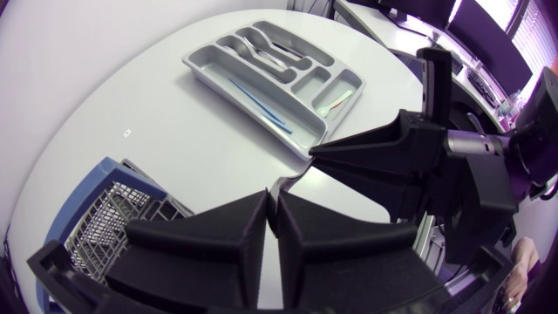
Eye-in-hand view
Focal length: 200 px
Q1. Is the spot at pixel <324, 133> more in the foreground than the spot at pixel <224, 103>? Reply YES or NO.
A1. YES

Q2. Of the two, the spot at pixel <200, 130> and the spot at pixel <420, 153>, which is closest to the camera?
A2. the spot at pixel <420, 153>

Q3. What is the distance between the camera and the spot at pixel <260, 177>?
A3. about 13.0 inches

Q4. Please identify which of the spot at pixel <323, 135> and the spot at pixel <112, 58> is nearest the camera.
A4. the spot at pixel <323, 135>

